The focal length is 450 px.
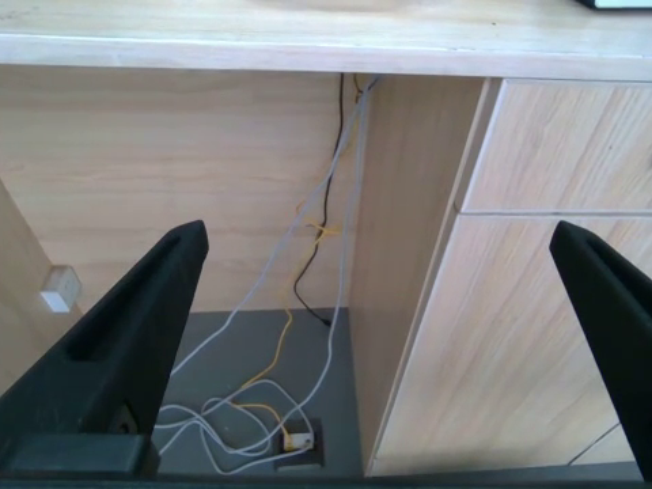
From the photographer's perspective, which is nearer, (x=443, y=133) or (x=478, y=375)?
(x=443, y=133)

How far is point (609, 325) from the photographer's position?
0.10 m

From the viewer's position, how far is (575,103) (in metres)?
0.35

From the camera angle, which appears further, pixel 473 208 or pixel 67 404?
pixel 473 208

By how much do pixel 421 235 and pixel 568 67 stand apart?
9.40 inches

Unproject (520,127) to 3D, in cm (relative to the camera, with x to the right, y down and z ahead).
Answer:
(15.9, -9.6, 36.3)

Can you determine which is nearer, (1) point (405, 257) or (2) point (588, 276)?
(2) point (588, 276)

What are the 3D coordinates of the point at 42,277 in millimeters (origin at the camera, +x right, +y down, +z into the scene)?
(-644, 77, 1050)

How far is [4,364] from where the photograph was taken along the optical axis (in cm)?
93.4

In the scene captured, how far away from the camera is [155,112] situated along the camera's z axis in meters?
0.84

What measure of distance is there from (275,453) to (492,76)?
951 millimetres

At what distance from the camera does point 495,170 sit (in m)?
0.40

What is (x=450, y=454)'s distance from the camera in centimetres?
85.0

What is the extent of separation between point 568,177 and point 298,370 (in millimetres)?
883

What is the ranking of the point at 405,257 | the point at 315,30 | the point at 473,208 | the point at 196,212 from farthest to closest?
the point at 196,212 → the point at 405,257 → the point at 473,208 → the point at 315,30

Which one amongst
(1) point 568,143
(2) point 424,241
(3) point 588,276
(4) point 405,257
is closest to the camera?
(3) point 588,276

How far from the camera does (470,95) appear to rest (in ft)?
1.20

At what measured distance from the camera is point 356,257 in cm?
102.6

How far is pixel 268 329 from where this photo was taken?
47.90 inches

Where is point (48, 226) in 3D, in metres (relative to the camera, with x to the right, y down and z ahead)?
(-0.619, -0.039, 1.031)

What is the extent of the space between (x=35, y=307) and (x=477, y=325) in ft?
3.16

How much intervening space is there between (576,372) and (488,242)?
0.34 m

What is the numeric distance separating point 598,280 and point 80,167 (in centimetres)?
100.0
